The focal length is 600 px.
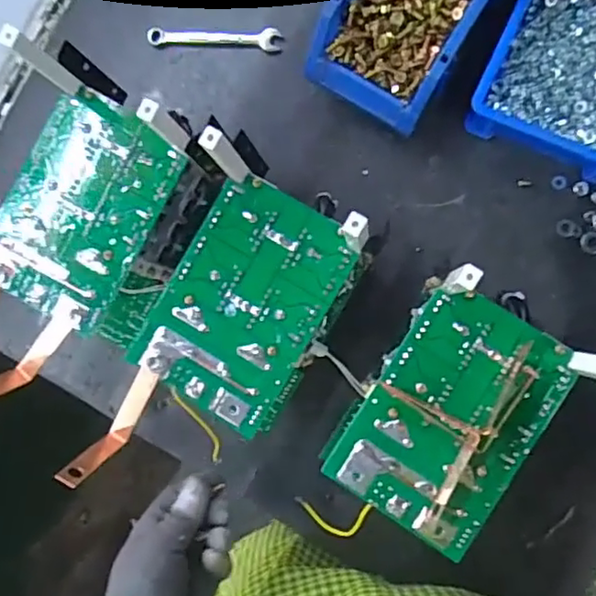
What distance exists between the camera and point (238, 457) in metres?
0.553

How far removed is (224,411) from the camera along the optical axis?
16.97 inches

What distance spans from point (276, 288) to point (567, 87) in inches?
12.65

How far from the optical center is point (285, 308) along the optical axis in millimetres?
433

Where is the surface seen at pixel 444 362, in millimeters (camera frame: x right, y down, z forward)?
(102, 45, 418)

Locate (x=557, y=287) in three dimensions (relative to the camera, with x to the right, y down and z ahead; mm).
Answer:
(235, -10, 542)

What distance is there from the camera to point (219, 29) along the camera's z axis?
22.77 inches

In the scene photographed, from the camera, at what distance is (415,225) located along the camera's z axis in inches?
21.66

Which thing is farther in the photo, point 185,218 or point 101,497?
point 101,497

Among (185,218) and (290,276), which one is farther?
(185,218)

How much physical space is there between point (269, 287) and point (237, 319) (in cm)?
3.3

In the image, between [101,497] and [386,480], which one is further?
[101,497]

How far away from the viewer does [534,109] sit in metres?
0.518

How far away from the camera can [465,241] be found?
21.57 inches

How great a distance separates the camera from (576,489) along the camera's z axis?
529 mm

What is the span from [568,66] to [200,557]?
51.0cm

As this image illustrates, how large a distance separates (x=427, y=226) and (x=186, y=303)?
0.784ft

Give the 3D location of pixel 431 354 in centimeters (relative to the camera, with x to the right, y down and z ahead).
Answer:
(9.3, 3.9, 41.9)

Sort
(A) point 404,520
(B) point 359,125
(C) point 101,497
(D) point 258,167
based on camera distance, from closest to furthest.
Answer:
(A) point 404,520, (D) point 258,167, (B) point 359,125, (C) point 101,497

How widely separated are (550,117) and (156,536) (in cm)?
47.3

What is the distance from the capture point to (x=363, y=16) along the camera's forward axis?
20.23 inches

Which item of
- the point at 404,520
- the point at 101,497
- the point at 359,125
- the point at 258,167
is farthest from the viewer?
the point at 101,497

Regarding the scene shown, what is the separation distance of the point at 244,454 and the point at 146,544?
138 millimetres
